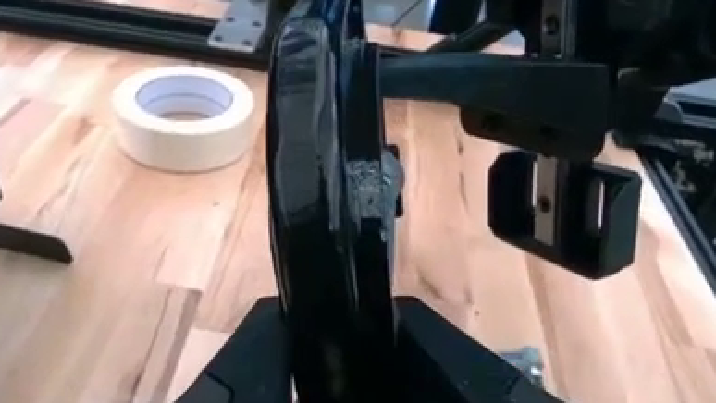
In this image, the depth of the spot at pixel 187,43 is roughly 61.8 cm.
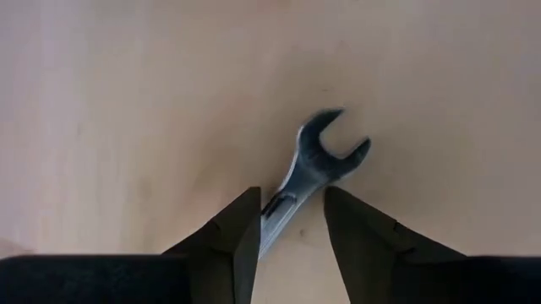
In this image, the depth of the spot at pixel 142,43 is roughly 9.9 cm.
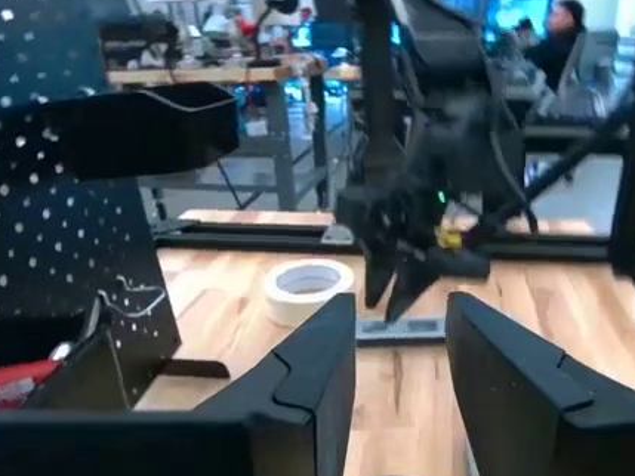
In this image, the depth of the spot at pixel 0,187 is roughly 31.9 cm.
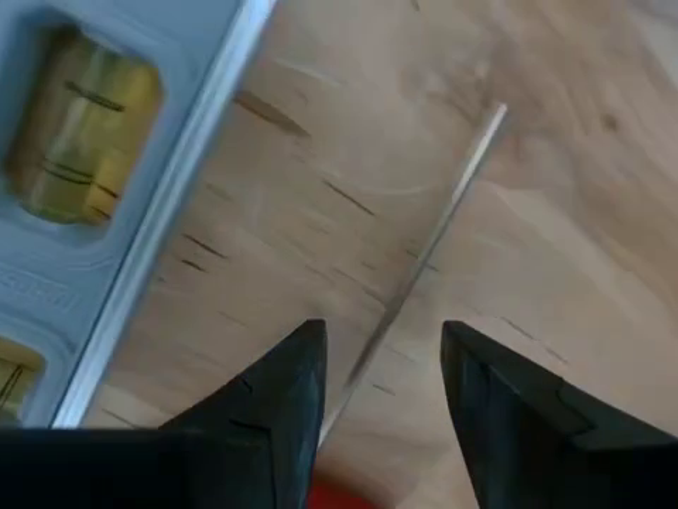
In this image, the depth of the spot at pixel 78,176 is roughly 7.6 cm.
